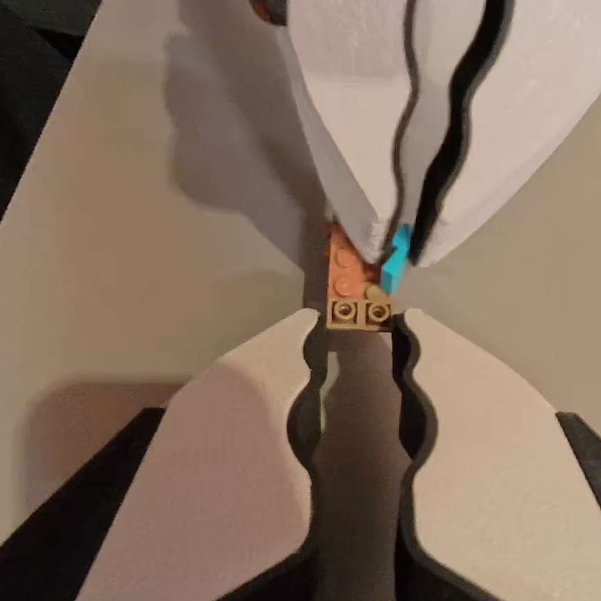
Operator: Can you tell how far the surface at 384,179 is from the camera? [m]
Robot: 0.119m
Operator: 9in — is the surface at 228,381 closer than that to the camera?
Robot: yes
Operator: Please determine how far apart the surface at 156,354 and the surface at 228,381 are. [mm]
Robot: 60mm
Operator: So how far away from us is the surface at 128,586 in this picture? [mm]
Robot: 66mm
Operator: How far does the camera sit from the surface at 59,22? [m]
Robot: 0.339m
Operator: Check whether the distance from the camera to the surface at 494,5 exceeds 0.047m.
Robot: yes
